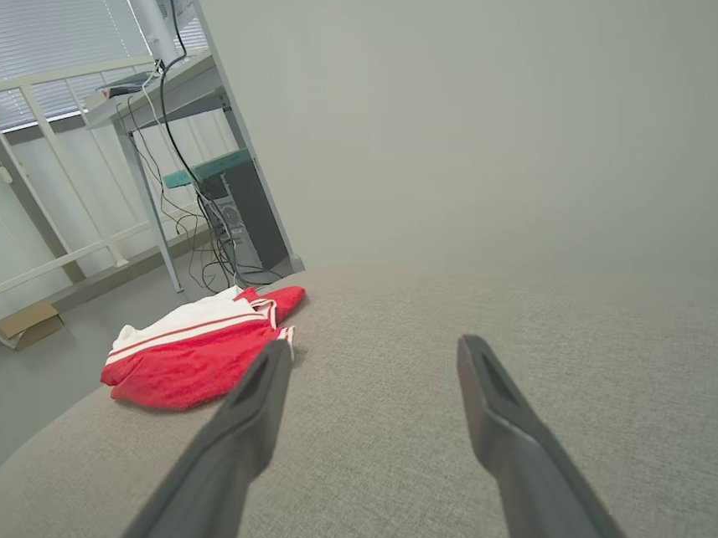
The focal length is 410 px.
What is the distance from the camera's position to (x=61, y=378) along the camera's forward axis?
128.8cm

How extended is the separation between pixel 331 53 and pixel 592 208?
49.6 centimetres

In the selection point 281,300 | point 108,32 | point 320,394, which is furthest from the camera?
point 108,32

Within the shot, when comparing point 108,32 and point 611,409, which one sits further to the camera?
point 108,32

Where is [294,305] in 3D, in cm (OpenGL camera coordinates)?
(-7.3, -4.2, -46.5)

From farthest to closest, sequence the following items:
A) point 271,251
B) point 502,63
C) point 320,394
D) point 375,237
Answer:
point 271,251 > point 375,237 > point 502,63 > point 320,394

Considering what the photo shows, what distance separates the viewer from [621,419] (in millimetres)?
201

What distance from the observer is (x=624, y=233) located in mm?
578

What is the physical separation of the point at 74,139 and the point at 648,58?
222.1 cm

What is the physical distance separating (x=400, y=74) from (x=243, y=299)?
460 millimetres

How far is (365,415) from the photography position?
0.866 feet

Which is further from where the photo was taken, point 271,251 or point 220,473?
point 271,251

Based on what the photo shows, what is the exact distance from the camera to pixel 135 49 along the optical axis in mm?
2065

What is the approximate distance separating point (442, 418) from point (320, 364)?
134mm

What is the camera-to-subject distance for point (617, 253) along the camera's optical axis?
595mm

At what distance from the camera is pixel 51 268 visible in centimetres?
187.3

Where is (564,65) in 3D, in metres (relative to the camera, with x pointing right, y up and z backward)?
(0.264, 0.261, -0.548)

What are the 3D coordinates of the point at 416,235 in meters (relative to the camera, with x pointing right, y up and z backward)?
(0.112, 0.064, -0.810)

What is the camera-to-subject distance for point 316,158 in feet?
2.872

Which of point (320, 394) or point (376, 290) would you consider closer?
point (320, 394)

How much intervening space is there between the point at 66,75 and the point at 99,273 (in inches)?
34.44

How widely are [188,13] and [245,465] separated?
4.274 feet

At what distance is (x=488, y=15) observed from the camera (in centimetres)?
57.5
